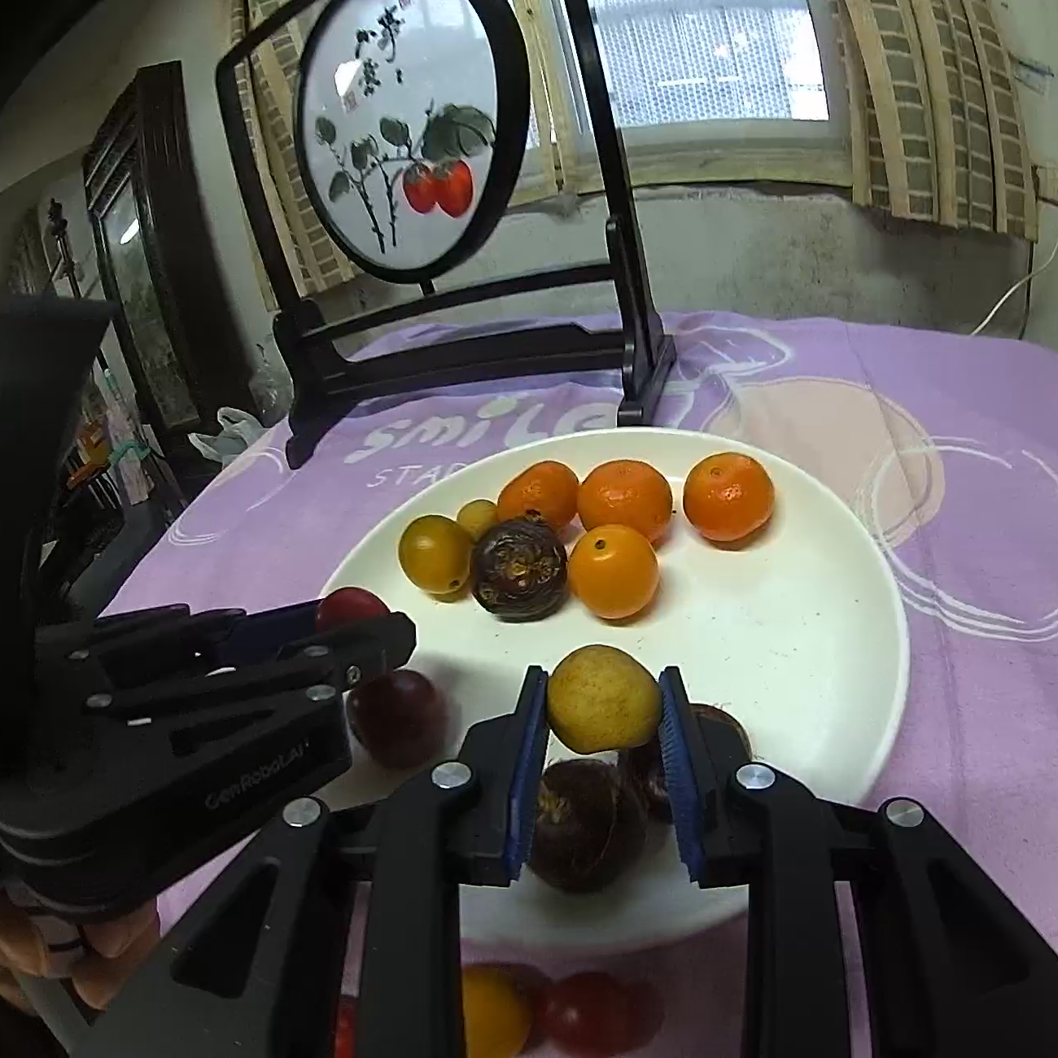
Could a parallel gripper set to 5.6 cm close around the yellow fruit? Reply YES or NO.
YES.
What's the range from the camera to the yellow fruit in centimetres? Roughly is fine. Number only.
10
